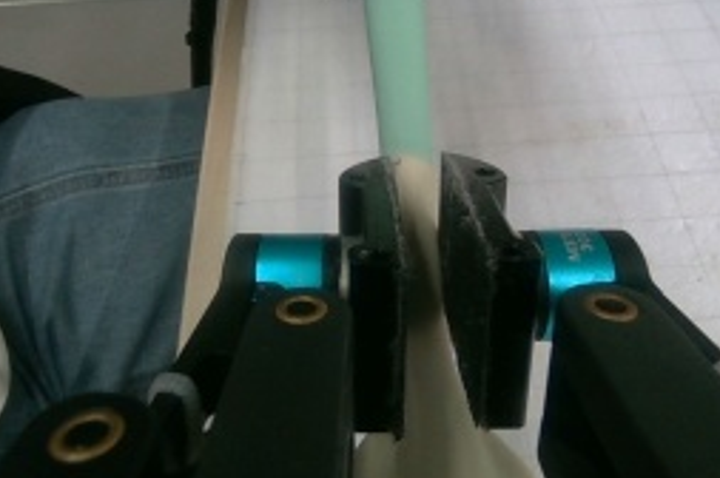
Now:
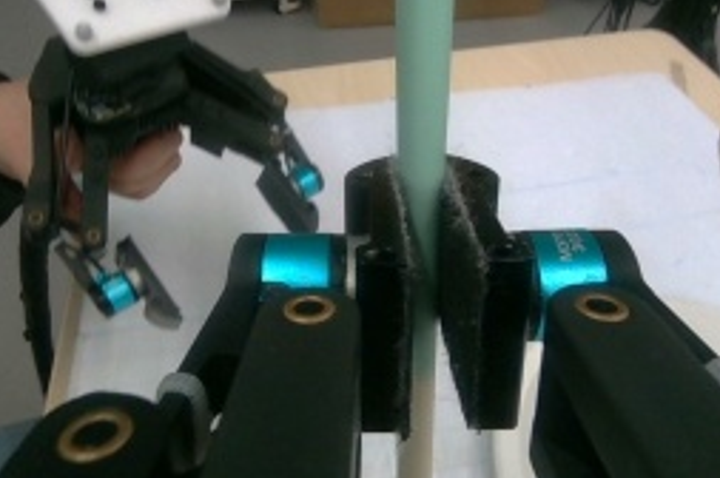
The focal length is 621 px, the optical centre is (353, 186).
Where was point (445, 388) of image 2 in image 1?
[711, 53]
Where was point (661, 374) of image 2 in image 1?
on the gripper
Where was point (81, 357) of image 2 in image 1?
out of view
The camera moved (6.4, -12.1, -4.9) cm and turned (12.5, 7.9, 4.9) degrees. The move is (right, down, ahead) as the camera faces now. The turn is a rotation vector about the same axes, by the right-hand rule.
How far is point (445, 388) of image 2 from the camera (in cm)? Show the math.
Match in image 1: (711, 53)
Lens distortion: small
Corrected for the turn = (711, 53) rotated by (-12.5, -7.9, -4.9) degrees = (591, 171)
Shift in y = 171 - 388 = -217 px
Pixels from centre = 171 - 186 = -15 px
Depth = (focal length * move down - pixels from centre * move ahead) / shift = (621 * (-12.1) - (-15) * (-4.9)) / (-217) = (-7514.1 - 73.5) / (-217) = -7587.6 / (-217) = 35.0 cm
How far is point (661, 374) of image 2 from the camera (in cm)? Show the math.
Match in image 1: it moves with the camera, so can't triangulate
Depth by eye ~ 5.9 cm
